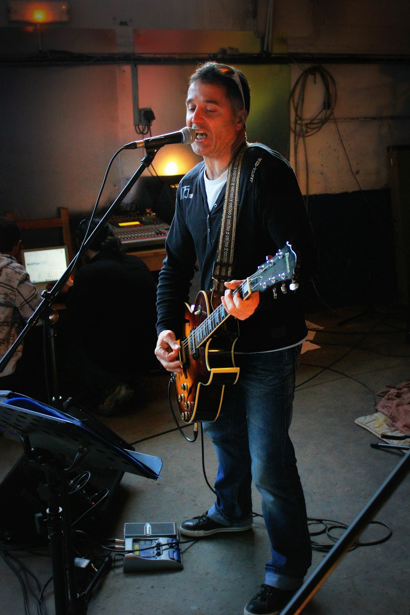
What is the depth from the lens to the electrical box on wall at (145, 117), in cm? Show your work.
Edges: (149, 107), (149, 125)
Actual size parallel to the image plane: about 14.3 cm
Size in pixels = 125 - 107 = 18 px
Focal length: about 560 px
Depth = focal length * actual size / size in pixels = 560 * 14.3 / 18 = 444.9 cm
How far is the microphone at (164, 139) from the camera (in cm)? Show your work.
Edges: (125, 149), (194, 130)
Actual size parallel to the image plane: about 22.8 cm
Size in pixels = sqrt((194 - 125)^2 + (149 - 130)^2) = 72 px
Depth = focal length * actual size / size in pixels = 560 * 22.8 / 72 = 177.3 cm
